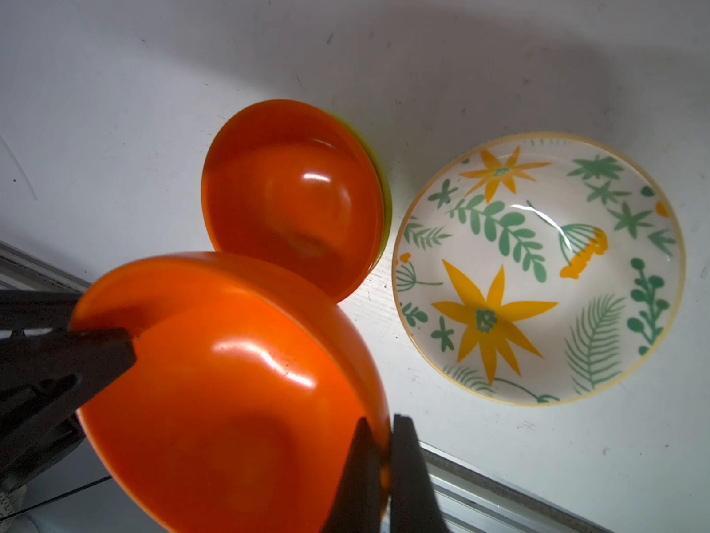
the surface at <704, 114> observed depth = 155 millimetres.
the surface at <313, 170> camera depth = 203 millimetres.
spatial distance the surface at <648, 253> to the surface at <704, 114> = 109 millimetres.
